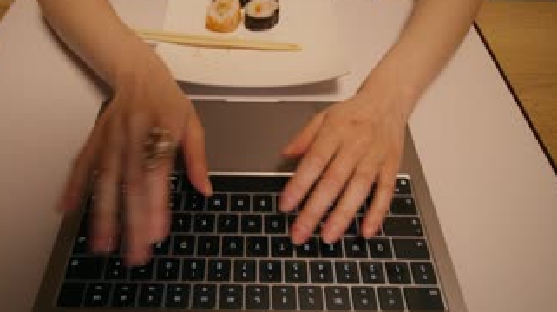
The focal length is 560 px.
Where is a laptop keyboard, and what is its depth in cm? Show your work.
Location: (262, 259)
Opposite edges: (68, 266), (429, 259)
Apparent size = sqrt((429 - 68)^2 + (266 - 259)^2) = 361 px
Real size: about 27.3 cm
Distance = focal length * real size / apparent size = 560 * 27.3 / 361 = 42.3 cm
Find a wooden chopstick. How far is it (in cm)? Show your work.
Location: (212, 40)
Opposite edges: (136, 32), (299, 49)
Apparent size = sqrt((299 - 136)^2 + (49 - 32)^2) = 164 px
Real size: about 18.1 cm
Distance = focal length * real size / apparent size = 560 * 18.1 / 164 = 61.8 cm
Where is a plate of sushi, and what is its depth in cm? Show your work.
Location: (252, 23)
Opposite edges: (163, 23), (337, 37)
Apparent size = sqrt((337 - 163)^2 + (37 - 23)^2) = 175 px
Real size: about 20.0 cm
Distance = focal length * real size / apparent size = 560 * 20.0 / 175 = 64.0 cm
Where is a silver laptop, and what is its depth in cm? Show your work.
Location: (259, 253)
Opposite edges: (51, 260), (446, 250)
Apparent size = sqrt((446 - 51)^2 + (260 - 250)^2) = 395 px
Real size: about 29.7 cm
Distance = focal length * real size / apparent size = 560 * 29.7 / 395 = 42.1 cm
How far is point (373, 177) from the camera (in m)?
0.480
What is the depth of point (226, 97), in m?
0.577
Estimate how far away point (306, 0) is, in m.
0.682
